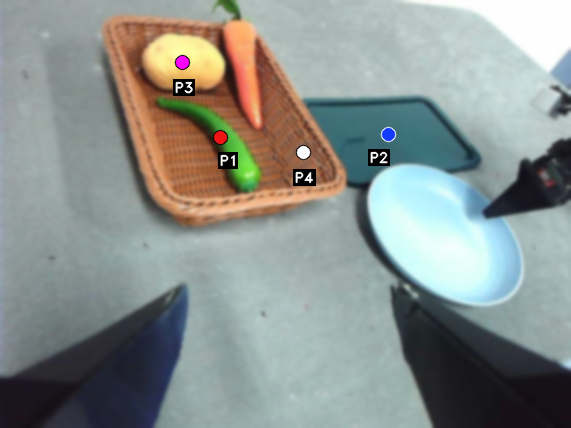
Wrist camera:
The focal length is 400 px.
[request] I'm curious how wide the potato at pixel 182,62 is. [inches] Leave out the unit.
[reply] 2.4
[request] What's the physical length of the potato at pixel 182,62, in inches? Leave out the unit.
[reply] 3.6
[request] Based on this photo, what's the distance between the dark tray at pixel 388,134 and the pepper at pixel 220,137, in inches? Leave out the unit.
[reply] 10.8
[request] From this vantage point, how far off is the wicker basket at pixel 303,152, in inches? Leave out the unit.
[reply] 17.6
